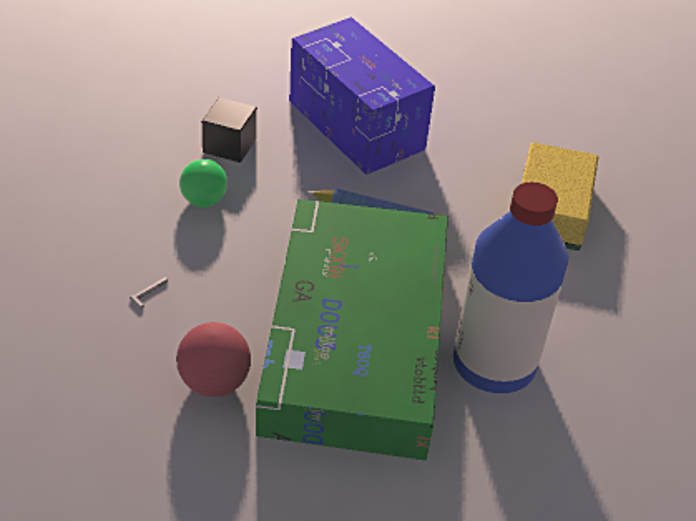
Input: Which is at a greater distance from the camera, pixel (x=367, y=379) or the box at (x=361, y=95)?
A. the box at (x=361, y=95)
B. pixel (x=367, y=379)
Output: A. the box at (x=361, y=95)
Input: Under 2000 millimetres from the camera, pixel (x=344, y=193)?
A. Yes
B. No
Output: A. Yes
Input: Find the distance between pixel (x=457, y=350) and the camera.
A. 2130 millimetres
B. 895 millimetres
C. 580 millimetres
D. 1381 millimetres
Output: B. 895 millimetres
